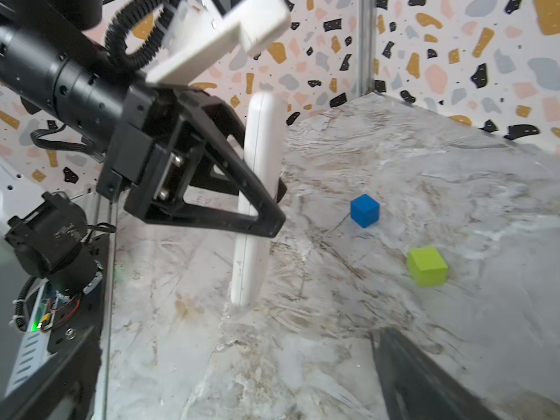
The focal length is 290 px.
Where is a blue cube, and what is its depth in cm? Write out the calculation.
Pixel: (365, 210)
Edge pixels: (352, 200), (377, 221)
Size in pixels = √((377 - 352)² + (221 - 200)²) = 33 px
Real size ≈ 4.6 cm
Depth = focal length × real size / size in pixels = 290 × 4.6 / 33 = 40.4 cm
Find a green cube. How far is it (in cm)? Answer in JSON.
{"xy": [427, 266], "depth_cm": 32.4}
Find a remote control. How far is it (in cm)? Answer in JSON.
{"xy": [264, 135], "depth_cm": 16.0}
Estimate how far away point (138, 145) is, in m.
0.146
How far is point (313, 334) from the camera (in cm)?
32.3
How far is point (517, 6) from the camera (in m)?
0.459
